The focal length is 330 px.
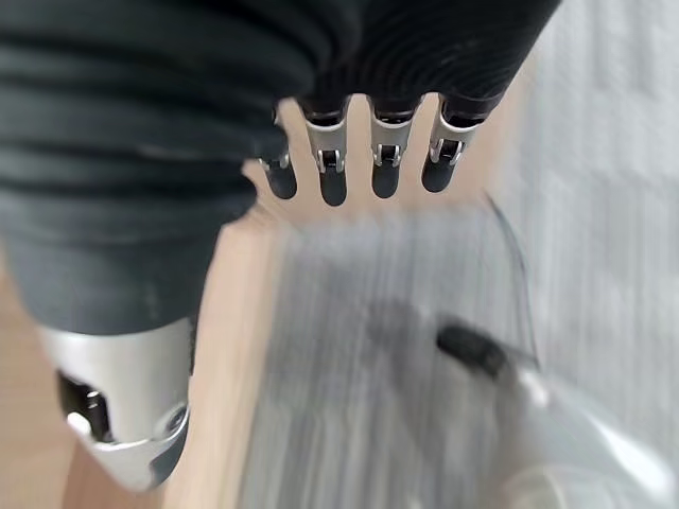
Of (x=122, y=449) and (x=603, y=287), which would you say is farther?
(x=603, y=287)

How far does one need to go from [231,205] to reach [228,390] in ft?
2.021

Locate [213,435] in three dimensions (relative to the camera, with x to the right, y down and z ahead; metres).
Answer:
(-0.198, 0.301, 0.603)

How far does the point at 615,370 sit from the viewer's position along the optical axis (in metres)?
0.517

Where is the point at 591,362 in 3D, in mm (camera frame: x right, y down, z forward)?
(429, 148, 528)

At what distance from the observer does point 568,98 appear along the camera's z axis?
61.7cm

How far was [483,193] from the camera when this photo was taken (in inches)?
24.55

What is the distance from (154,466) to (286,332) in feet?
1.933

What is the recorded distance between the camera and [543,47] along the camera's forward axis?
2.121 feet

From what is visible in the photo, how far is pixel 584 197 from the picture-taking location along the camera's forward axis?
1.899ft

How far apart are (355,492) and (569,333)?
0.449 m

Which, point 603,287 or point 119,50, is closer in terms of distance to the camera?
point 119,50

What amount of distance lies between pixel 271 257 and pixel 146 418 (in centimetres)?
64.3

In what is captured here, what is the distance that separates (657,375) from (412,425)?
0.383m

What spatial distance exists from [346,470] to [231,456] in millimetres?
210

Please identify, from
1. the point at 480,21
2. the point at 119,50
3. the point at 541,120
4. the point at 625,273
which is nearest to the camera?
the point at 119,50

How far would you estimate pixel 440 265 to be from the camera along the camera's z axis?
61.8cm

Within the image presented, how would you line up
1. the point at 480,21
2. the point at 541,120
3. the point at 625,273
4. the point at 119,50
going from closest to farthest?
the point at 119,50, the point at 480,21, the point at 625,273, the point at 541,120

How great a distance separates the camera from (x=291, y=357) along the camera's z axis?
2.151 ft

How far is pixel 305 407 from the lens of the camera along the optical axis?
63.0 cm

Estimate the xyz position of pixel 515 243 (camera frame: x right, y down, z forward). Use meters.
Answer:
(0.343, -0.047, 0.593)

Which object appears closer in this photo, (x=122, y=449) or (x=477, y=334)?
(x=122, y=449)

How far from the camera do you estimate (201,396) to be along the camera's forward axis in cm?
62.1
